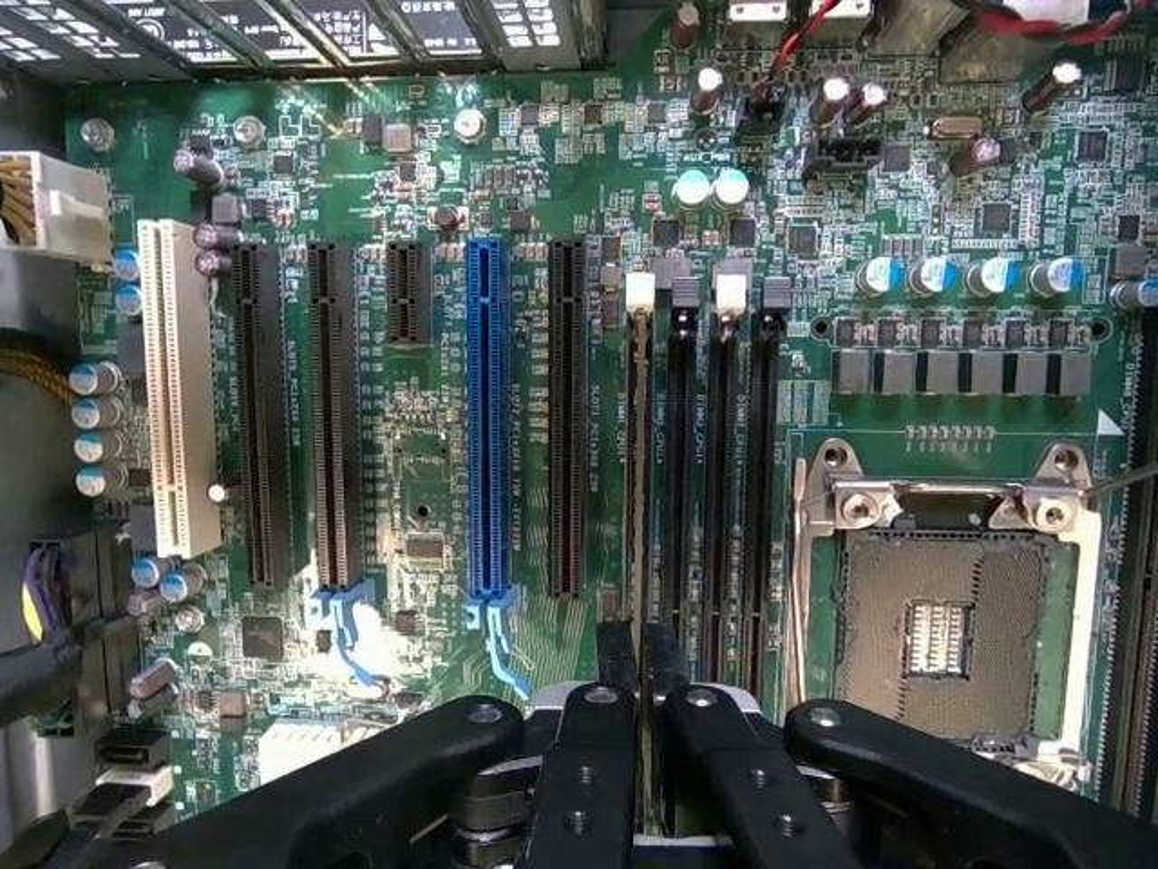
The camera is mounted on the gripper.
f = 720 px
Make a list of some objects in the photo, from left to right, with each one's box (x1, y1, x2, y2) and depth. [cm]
green motherboard: [69, 20, 1158, 816]; 17.8 cm
red cable: [972, 0, 1149, 45]; 15.5 cm

